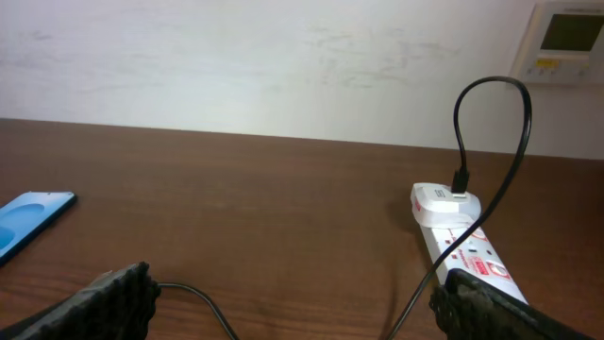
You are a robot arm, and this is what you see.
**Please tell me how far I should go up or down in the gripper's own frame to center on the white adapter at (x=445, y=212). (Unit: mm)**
down 114

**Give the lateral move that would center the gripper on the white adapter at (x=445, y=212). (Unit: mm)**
right 162

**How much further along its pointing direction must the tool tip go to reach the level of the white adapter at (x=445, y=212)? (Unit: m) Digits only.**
0.220

